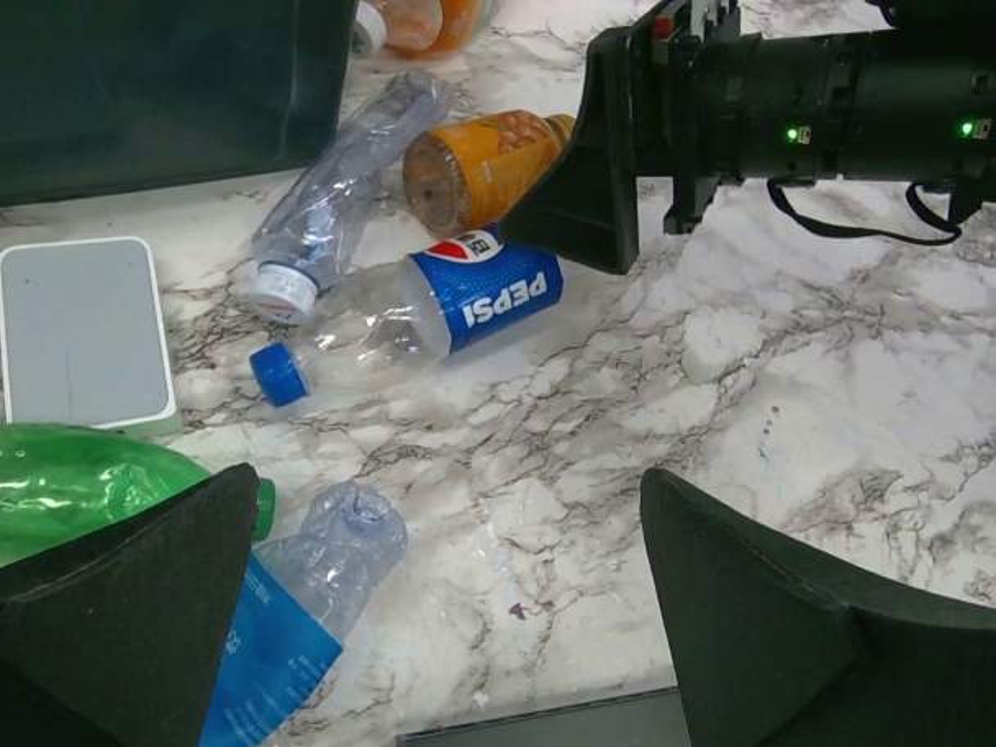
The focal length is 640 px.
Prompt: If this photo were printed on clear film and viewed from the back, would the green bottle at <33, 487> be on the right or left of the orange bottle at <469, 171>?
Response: right

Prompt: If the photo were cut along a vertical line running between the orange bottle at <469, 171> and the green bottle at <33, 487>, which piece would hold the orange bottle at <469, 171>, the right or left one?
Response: right

